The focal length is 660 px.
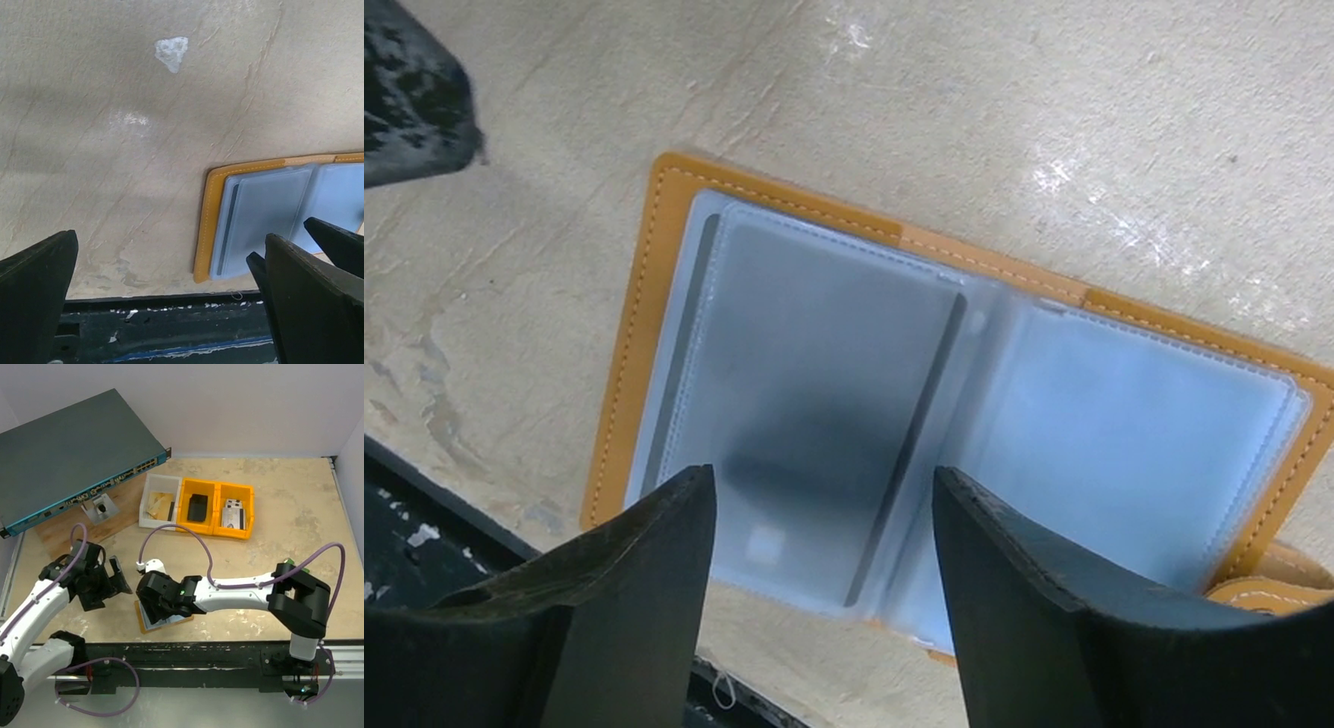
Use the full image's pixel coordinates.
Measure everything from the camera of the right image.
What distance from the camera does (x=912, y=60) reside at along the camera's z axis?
0.460 feet

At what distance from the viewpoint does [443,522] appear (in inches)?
7.49

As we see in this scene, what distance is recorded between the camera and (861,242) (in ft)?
0.481

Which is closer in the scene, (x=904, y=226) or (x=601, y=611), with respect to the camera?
(x=601, y=611)

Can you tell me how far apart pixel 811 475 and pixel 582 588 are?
88 millimetres

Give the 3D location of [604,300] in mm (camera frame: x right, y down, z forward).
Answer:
(-62, -16, 165)

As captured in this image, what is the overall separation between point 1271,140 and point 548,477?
7.63 inches

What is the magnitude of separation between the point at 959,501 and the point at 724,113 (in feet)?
0.325

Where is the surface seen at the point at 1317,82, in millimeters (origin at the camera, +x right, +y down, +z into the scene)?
(92, -55, 131)

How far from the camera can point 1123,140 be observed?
139 mm

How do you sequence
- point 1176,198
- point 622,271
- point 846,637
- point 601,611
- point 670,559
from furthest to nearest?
1. point 846,637
2. point 622,271
3. point 1176,198
4. point 670,559
5. point 601,611

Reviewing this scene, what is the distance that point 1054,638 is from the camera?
6.9 cm

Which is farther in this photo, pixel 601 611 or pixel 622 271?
pixel 622 271

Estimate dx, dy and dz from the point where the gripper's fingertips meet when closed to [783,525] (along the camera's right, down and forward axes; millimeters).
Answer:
(-11, 12, 16)

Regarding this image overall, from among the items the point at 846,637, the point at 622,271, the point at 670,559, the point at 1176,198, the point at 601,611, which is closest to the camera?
the point at 601,611

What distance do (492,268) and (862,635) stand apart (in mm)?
140

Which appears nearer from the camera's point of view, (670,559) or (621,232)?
(670,559)

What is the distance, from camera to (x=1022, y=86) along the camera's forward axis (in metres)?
0.139

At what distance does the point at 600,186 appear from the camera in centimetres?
15.7

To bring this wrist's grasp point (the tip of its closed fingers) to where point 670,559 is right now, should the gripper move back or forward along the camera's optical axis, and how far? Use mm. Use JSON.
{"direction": "back", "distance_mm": 46}

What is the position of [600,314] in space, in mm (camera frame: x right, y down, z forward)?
(-64, -13, 167)

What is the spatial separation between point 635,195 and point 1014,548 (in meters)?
0.118

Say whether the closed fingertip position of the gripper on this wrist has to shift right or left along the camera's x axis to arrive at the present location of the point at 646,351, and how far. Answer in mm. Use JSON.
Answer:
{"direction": "left", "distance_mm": 44}

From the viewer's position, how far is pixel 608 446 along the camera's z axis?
0.170 meters

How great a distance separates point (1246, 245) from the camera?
14.1cm

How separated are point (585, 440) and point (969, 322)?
108 mm

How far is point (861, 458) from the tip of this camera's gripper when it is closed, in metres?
0.014
